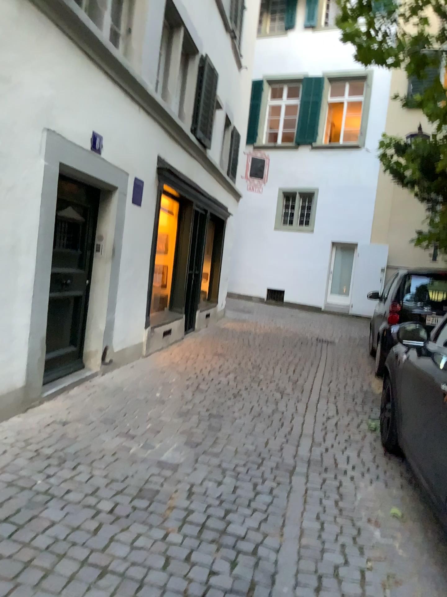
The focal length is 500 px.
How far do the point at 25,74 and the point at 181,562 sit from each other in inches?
117

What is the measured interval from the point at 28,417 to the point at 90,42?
9.84ft

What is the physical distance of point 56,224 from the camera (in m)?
4.17

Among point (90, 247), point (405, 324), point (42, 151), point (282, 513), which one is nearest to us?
point (282, 513)

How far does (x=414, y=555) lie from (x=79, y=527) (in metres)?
1.59

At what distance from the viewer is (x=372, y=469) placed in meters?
3.39

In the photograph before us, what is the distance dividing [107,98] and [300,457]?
3465 millimetres

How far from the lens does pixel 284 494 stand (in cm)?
290

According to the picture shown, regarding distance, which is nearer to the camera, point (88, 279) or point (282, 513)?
point (282, 513)

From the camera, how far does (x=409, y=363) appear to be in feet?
9.98

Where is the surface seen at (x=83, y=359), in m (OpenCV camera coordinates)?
(-1.39, 0.67, 4.97)

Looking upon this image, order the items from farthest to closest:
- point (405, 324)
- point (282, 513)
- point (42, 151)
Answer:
point (42, 151), point (405, 324), point (282, 513)

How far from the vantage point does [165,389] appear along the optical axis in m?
4.79

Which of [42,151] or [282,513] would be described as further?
[42,151]

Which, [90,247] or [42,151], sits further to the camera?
[90,247]

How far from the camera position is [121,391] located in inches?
178

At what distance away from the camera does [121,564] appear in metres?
2.05

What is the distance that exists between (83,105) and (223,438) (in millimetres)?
2882

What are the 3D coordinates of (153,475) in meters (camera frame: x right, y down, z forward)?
(-0.41, 1.08, 2.91)

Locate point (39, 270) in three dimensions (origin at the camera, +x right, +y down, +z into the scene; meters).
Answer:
(-1.32, -0.15, 3.56)

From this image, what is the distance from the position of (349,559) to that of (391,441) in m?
1.15

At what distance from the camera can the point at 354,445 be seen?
382 cm

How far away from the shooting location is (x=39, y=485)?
2621 mm
